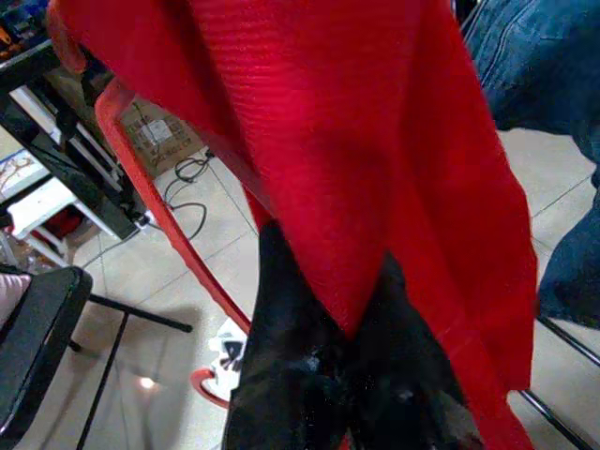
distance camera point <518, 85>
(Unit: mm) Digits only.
285
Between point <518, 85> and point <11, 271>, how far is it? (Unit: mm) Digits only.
1023
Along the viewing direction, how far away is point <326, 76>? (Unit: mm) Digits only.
53
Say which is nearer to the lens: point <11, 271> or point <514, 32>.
point <514, 32>
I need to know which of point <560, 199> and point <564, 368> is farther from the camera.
point <560, 199>
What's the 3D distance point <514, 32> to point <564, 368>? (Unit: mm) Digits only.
679
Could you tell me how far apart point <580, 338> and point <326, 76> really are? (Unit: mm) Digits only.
883
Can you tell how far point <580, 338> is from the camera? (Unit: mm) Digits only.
711
